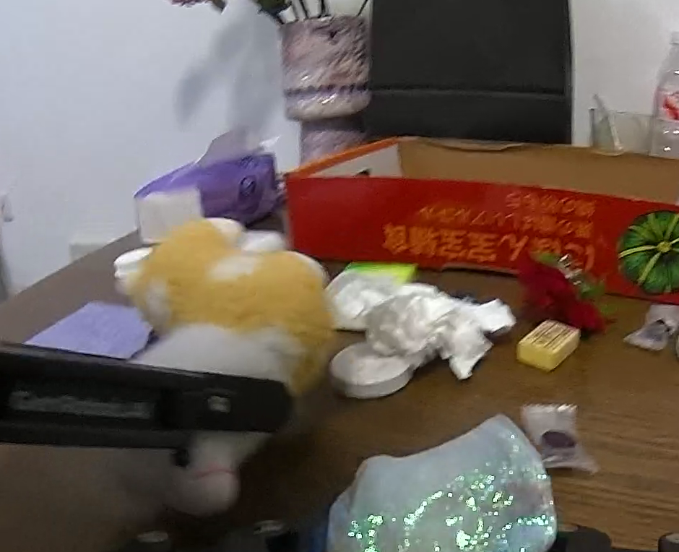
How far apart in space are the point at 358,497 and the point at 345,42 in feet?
2.34

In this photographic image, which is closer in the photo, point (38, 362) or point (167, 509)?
point (38, 362)

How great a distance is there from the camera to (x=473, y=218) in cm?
36.9

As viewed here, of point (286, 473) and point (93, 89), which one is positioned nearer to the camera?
point (286, 473)

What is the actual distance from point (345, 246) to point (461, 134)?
30.9 centimetres

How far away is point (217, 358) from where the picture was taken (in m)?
0.19

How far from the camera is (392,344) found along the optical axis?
260mm

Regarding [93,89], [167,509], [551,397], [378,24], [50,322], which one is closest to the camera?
[167,509]

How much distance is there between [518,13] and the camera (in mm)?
568

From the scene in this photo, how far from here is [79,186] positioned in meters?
1.28

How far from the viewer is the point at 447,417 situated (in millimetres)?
234

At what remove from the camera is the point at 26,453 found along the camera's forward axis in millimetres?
246

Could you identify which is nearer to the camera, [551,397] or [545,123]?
[551,397]

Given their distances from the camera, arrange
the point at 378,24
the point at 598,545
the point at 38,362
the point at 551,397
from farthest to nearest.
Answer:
1. the point at 378,24
2. the point at 551,397
3. the point at 38,362
4. the point at 598,545

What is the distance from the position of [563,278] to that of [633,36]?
0.53 m

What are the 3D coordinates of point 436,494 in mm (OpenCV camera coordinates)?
(18, 40, 92)

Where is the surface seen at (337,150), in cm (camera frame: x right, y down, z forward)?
(-0.6, -18.2, 76.8)

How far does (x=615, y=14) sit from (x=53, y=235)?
146.3 centimetres

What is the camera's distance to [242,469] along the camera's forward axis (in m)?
0.22

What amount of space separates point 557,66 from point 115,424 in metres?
0.61

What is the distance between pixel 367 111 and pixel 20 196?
1249 mm

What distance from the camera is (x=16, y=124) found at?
1355mm

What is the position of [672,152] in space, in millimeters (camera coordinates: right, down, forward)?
(413, -178, 584)
